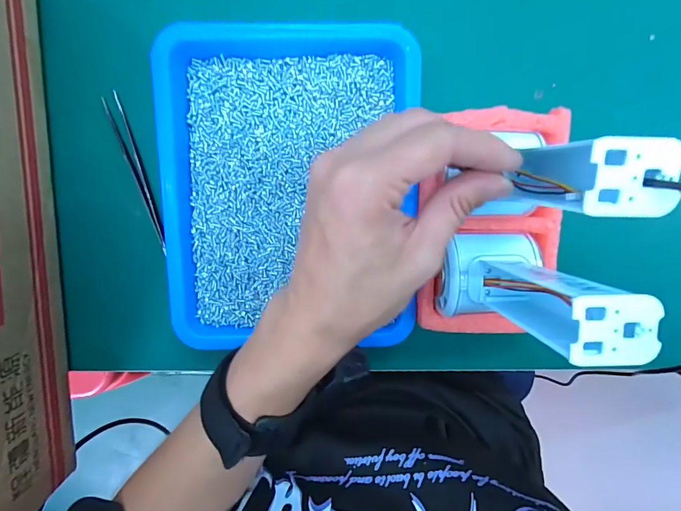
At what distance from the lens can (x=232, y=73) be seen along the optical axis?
0.264 m

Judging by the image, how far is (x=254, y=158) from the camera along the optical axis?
0.272 metres

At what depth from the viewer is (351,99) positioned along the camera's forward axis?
0.878 feet

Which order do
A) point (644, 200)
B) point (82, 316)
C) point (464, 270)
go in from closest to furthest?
point (644, 200) → point (464, 270) → point (82, 316)

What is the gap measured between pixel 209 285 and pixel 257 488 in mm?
142

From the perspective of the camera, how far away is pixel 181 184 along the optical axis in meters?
0.265

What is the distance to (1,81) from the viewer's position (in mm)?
231

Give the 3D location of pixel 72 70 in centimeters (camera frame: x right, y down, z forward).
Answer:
(-19.5, -13.5, 27.9)

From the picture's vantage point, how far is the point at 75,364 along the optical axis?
1.004ft

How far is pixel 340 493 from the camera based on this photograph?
0.890ft

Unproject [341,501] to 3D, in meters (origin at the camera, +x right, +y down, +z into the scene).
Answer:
(0.001, 0.170, 0.265)

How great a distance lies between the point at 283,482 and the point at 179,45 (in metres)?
0.306

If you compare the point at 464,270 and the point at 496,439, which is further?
the point at 496,439

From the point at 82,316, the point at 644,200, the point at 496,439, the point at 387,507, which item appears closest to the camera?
the point at 644,200

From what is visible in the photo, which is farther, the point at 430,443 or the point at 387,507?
the point at 430,443

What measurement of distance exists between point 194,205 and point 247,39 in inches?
4.66

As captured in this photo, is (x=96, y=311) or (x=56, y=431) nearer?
(x=56, y=431)

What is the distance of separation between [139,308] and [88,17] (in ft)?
0.759

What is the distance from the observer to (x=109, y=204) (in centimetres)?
32.2

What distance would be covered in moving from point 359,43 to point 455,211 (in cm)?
15.8

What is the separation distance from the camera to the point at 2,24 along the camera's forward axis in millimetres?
232

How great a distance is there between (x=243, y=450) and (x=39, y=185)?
0.750 ft

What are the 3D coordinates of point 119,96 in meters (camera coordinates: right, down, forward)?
(-0.158, -0.114, 0.273)
